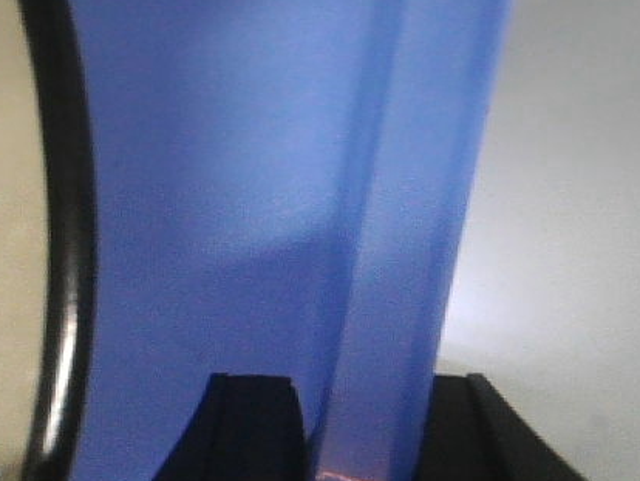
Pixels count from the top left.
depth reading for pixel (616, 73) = 97.9cm
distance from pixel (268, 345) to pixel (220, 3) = 6.5cm
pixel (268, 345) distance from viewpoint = 14.9cm
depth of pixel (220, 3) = 14.4cm
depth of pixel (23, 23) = 11.9cm
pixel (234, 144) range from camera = 14.7cm
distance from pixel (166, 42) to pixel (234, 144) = 2.3cm
